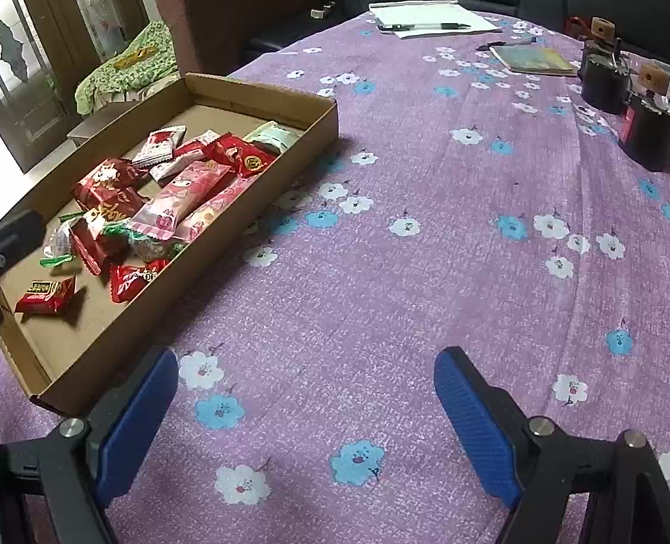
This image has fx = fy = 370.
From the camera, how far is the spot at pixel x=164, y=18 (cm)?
about 103.1 centimetres

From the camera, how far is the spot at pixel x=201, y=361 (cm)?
about 18.6 centimetres

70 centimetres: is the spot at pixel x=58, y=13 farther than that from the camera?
yes

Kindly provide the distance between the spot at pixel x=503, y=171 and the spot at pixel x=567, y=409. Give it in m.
about 0.183 metres

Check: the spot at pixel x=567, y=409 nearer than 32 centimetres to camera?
yes

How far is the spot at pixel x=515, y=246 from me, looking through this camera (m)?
about 0.213 metres

